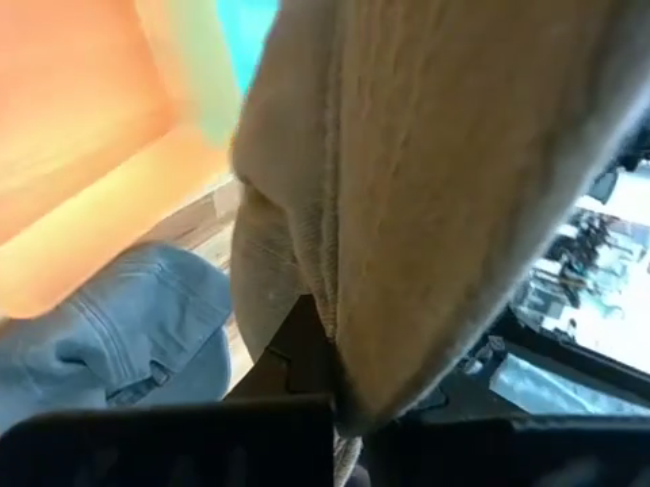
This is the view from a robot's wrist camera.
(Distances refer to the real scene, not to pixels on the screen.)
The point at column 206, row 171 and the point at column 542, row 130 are 0.28 metres apart.
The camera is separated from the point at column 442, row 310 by 0.07 metres.
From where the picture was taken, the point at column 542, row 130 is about 0.06 metres away.
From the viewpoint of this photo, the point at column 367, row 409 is 0.08 metres away.
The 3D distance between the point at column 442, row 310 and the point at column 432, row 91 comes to 0.03 metres.
